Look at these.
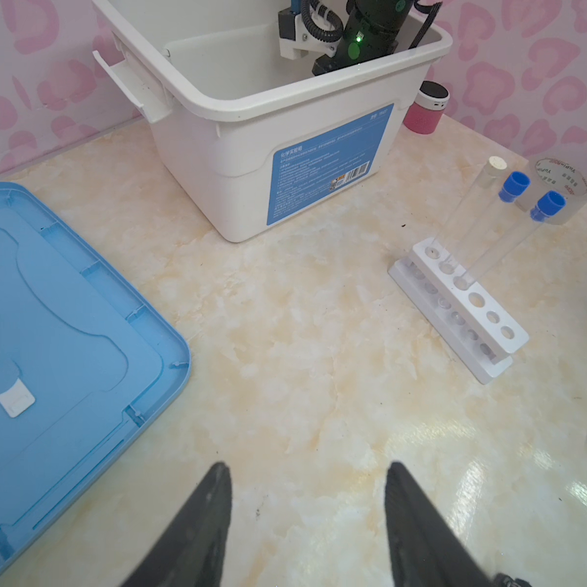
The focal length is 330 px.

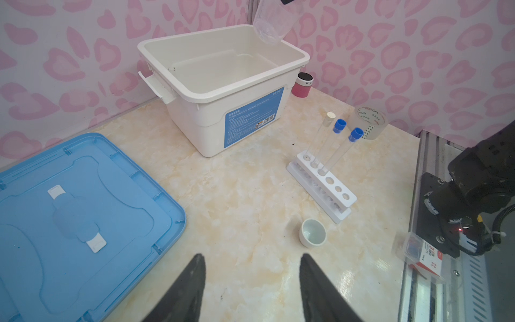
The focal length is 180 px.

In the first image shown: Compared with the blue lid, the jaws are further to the right in the image.
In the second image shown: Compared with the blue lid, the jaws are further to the right in the image.
